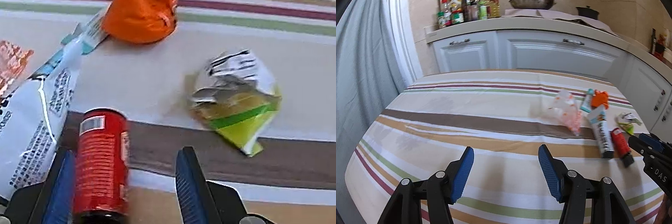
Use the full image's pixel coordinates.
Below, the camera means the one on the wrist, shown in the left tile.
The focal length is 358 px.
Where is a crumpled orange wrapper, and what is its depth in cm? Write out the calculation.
Pixel: (142, 13)
Edges: (106, 10), (176, 10)
Size in pixels = 176 − 106 = 70 px
True size ≈ 4.4 cm
Depth = focal length × true size / size in pixels = 358 × 4.4 / 70 = 22.5 cm
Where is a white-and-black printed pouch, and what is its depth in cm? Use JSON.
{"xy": [24, 144], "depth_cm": 14.4}
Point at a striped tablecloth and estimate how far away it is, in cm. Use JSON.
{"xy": [328, 222], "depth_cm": 12.9}
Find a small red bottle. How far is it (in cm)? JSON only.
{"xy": [103, 168], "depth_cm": 14.0}
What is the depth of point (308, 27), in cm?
23.2
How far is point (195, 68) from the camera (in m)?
0.21
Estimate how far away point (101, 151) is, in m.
0.15
